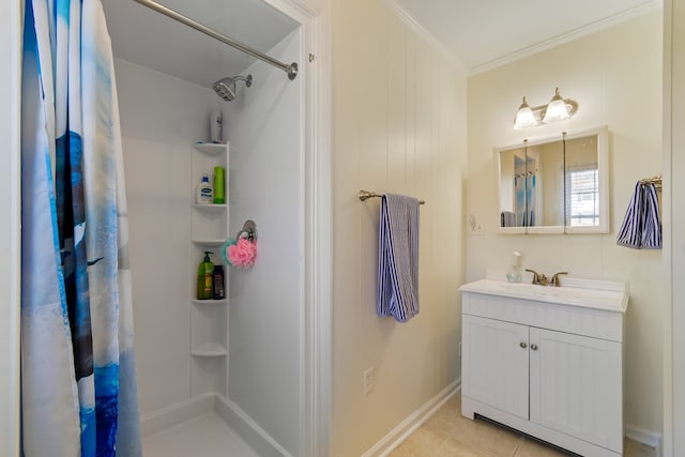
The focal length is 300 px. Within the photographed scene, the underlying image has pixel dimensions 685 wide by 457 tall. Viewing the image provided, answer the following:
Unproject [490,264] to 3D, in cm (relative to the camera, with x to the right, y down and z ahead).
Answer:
(110, 27, 226)

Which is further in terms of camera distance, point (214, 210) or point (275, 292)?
point (214, 210)

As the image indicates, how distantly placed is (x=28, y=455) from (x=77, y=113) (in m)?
0.79

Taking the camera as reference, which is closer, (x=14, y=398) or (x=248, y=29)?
(x=14, y=398)

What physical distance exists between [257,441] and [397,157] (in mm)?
1737

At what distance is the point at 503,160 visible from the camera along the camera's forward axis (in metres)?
2.17

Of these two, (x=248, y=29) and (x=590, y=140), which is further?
(x=590, y=140)

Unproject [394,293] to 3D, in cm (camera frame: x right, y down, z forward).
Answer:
(26, 33, 151)

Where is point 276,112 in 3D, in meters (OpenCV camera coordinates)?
(-0.33, -0.58, 1.52)

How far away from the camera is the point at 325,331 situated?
1320 mm

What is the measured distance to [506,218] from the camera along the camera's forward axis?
2.15 metres

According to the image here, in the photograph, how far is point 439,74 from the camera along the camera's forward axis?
2.07m

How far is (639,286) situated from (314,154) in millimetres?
1935

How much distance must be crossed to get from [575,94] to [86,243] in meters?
2.57

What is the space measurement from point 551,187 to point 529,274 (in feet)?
1.95

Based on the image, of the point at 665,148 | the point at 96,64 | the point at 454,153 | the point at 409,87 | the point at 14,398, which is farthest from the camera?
the point at 454,153

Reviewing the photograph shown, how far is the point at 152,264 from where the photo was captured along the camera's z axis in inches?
73.4

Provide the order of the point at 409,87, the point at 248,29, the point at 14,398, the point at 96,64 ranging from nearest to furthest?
the point at 14,398, the point at 96,64, the point at 248,29, the point at 409,87

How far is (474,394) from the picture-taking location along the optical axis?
186 cm

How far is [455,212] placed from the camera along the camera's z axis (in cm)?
226

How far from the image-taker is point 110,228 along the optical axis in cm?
81

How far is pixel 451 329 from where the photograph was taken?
7.30ft

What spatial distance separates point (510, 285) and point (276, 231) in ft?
5.06
